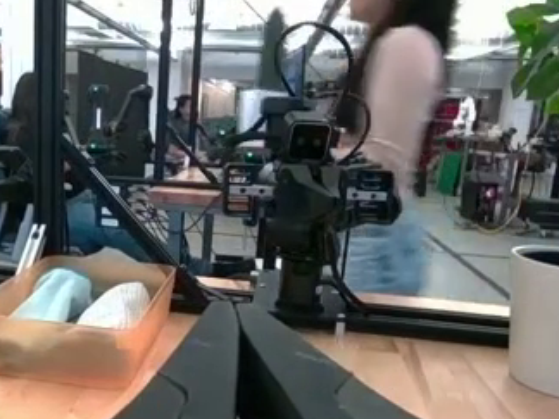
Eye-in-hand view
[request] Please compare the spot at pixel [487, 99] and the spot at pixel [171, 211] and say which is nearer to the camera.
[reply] the spot at pixel [171, 211]
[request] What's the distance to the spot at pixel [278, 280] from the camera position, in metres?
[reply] 0.81 m
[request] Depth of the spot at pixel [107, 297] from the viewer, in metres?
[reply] 0.64 m
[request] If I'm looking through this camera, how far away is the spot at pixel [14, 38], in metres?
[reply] 4.66 m
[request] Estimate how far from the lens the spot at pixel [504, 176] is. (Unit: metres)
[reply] 5.48 m
